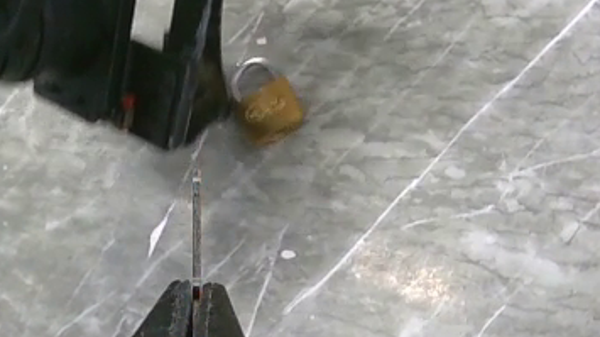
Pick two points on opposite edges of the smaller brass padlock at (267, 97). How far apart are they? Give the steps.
True span ≈ 3.5 cm
Edges: (237, 113), (290, 86)
Span in the image = sqrt((290 - 237)^2 + (113 - 86)^2) = 59 px
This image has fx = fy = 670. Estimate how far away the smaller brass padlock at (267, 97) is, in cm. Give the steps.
Depth = focal length * true span / span in the image = 670 * 3.5 / 59 = 39.7 cm
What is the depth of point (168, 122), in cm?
33.8
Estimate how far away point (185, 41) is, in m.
0.33
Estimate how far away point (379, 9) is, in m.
0.39
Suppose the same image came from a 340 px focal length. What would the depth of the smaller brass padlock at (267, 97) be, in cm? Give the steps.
Depth = focal length * true span / span in the image = 340 * 3.5 / 59 = 20.2 cm
